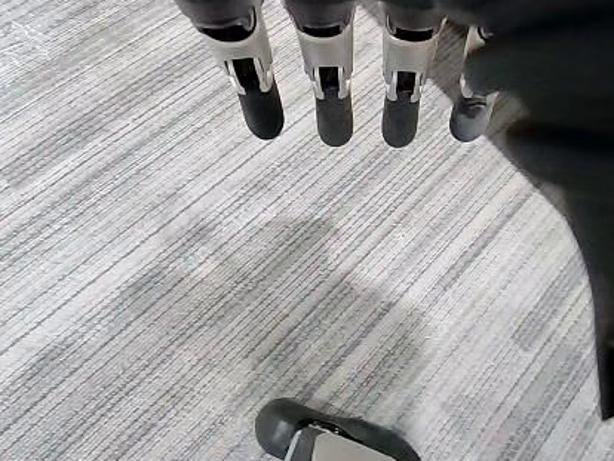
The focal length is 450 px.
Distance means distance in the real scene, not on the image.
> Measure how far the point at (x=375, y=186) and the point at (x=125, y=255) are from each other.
12.1 inches
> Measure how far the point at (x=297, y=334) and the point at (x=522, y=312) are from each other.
11.4 inches
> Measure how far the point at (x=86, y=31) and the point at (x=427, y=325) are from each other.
22.5 inches
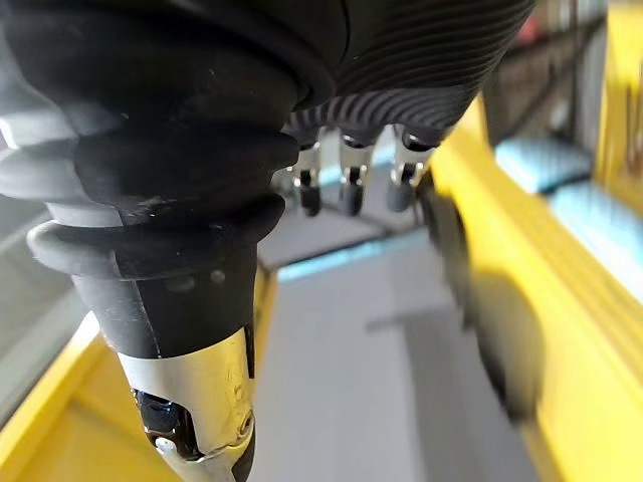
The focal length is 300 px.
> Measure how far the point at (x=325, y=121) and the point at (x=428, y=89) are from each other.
1.2 inches
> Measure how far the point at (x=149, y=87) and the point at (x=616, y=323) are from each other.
13.3 inches
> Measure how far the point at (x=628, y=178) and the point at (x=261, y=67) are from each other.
44.6 inches
